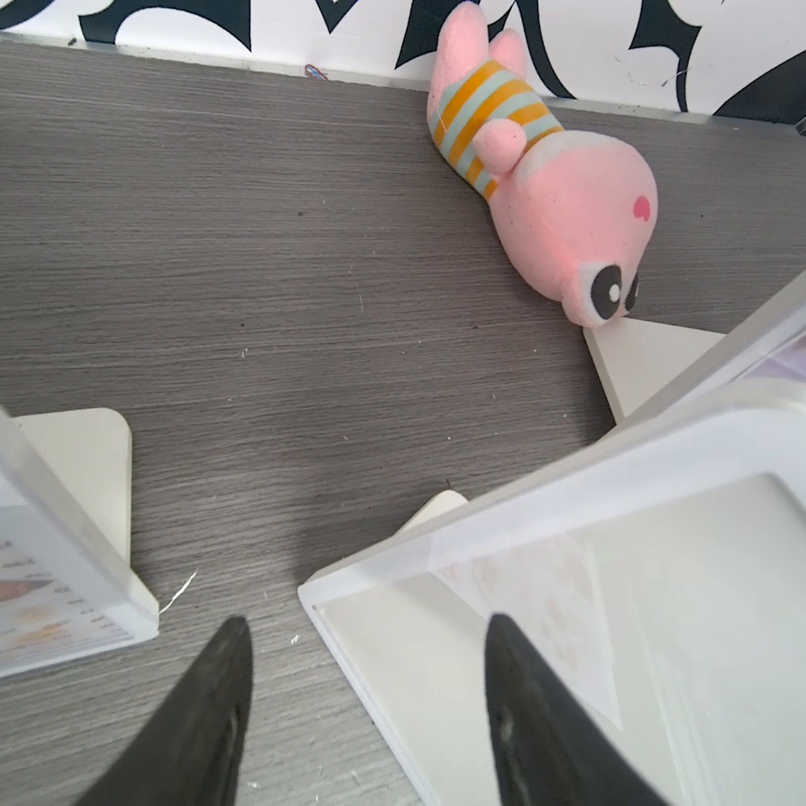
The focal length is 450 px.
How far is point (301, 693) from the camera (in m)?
0.216
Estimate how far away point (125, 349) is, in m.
0.248
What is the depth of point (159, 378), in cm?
24.7
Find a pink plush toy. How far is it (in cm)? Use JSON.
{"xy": [565, 186], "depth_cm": 26.5}
